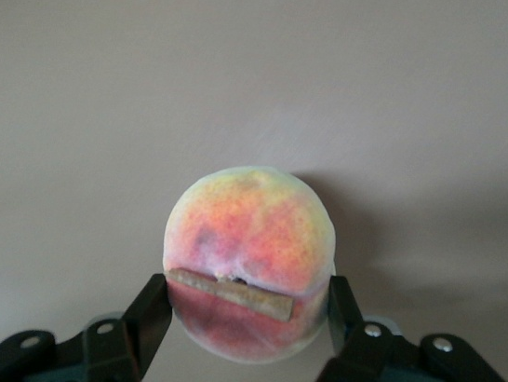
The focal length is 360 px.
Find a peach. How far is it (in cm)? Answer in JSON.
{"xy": [251, 225], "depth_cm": 13.8}
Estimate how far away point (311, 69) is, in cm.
20.6
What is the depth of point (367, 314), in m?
0.189
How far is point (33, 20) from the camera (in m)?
0.280
